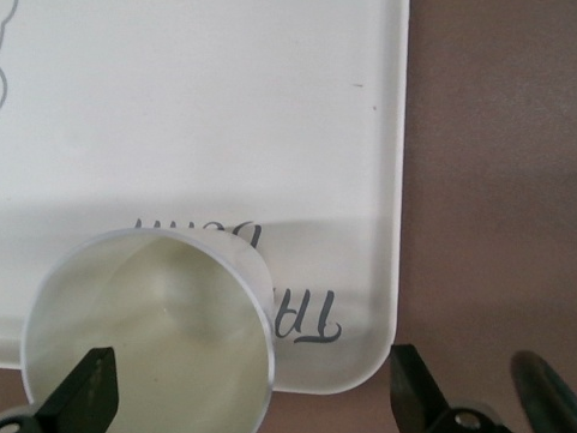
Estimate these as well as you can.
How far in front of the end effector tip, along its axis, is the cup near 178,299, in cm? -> 5.3 cm
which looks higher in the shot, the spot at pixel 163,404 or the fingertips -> the fingertips
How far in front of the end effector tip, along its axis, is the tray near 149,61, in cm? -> 6.6 cm
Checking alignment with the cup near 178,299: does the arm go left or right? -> left
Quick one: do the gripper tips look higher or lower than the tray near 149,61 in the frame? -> lower
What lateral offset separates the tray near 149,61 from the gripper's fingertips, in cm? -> left 5.1 cm
